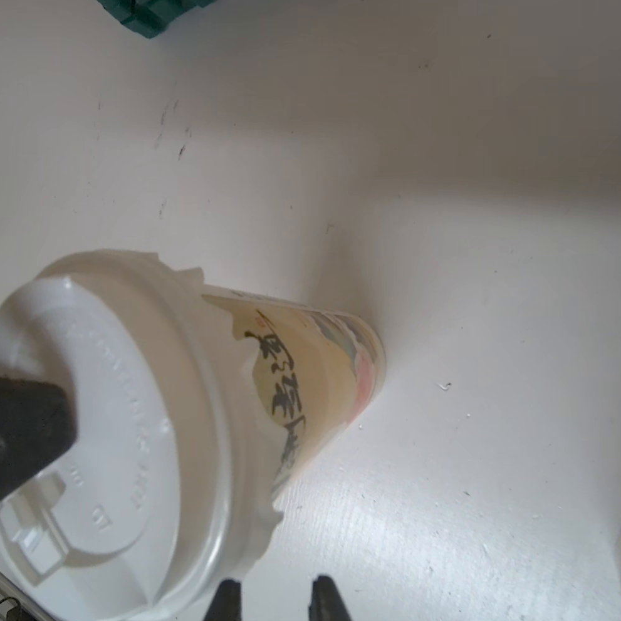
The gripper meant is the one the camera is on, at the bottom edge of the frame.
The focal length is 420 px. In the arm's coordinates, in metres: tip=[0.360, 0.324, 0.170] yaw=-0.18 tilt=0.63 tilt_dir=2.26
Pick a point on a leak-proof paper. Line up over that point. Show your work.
Leak-proof paper: pixel (256, 504)
Where the gripper would land: (411, 442)
Error right in the image ≈ -0.008 m
Error up in the image ≈ 0.018 m (as if seen from straight overhead; perspective puts the point's pixel below the landing spot)
Image right, in the arm's axes = (cos(yaw), sin(yaw)) = (cos(-0.18), sin(-0.18)) = (0.984, -0.179)
Image up, in the arm's axes = (-sin(yaw), cos(yaw)) = (0.179, 0.984)
Move = error right · image right + error up · image up = -0.008 · (0.984, -0.179) + 0.018 · (0.179, 0.984) = (-0.005, 0.019) m
New position = tip + move = (0.360, 0.324) + (-0.005, 0.019) = (0.355, 0.343) m
Distance to move = √((-0.005)² + 0.019²) = 0.01965 m
Lined up before the move (within 0.02 m)? 0.01965 < 0.02, so yes
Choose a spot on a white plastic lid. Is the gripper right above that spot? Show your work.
White plastic lid: pixel (113, 420)
Where the gripper would land: (411, 442)
Error right in the image ≈ -0.039 m
Error up in the image ≈ 0.037 m
Image right, in the arm's axes = (cos(yaw), sin(yaw)) = (cos(-0.18), sin(-0.18)) = (0.984, -0.179)
Image up, in the arm's axes = (-sin(yaw), cos(yaw)) = (0.179, 0.984)
Move = error right · image right + error up · image up = -0.039 · (0.984, -0.179) + 0.037 · (0.179, 0.984) = (-0.032, 0.043) m
New position = tip + move = (0.360, 0.324) + (-0.032, 0.043) = (0.328, 0.367) m
Distance to move = √((-0.032)² + 0.043²) = 0.054 m
Lined up (within 0.02 m)? 0.054 ≥ 0.02, so no
